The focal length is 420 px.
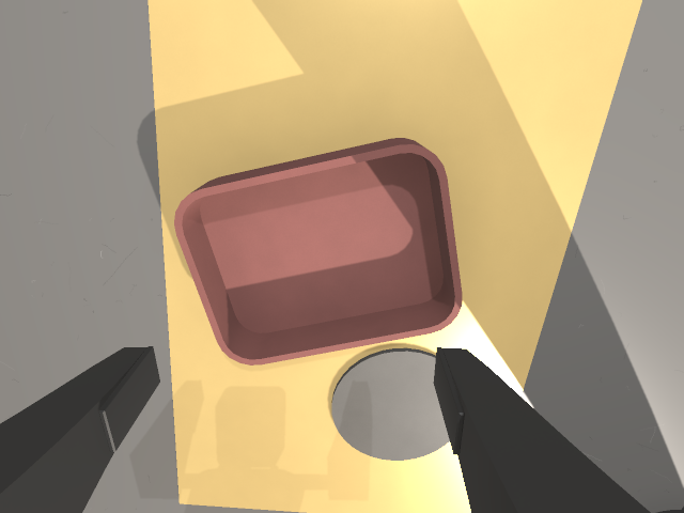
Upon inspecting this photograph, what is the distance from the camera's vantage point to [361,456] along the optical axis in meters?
0.335

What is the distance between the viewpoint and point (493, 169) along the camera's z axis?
25.3 cm

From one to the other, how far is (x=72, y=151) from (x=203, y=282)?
4.37 inches

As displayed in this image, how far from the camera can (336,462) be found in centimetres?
33.7

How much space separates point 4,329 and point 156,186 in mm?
158

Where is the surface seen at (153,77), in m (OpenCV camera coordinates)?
(-0.105, -0.100, 0.235)

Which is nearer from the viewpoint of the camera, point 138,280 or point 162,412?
point 138,280

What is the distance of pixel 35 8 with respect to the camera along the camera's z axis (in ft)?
0.732

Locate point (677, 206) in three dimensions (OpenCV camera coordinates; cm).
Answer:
(20.7, -3.1, 26.1)

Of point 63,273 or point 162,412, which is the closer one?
point 63,273

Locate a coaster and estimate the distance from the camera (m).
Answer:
(390, 405), 0.312 m

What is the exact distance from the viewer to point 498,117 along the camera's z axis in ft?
0.794

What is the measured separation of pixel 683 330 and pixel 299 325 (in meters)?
0.266

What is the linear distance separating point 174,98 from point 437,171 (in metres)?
0.153

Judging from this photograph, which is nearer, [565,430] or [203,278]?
[203,278]

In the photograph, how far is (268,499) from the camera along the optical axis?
0.353 meters

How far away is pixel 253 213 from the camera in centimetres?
26.0

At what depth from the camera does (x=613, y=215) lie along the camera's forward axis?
0.864 feet

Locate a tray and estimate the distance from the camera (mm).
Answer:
(324, 252), 269 mm
